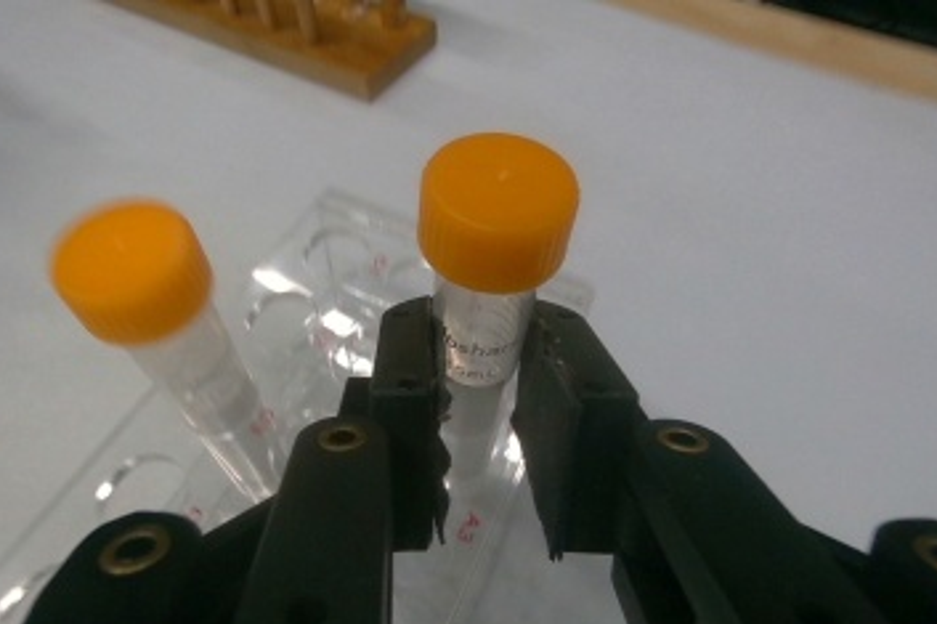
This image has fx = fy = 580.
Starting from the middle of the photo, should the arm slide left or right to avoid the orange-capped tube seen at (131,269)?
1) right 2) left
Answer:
1) right
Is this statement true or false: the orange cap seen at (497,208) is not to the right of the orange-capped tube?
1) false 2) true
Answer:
1) false
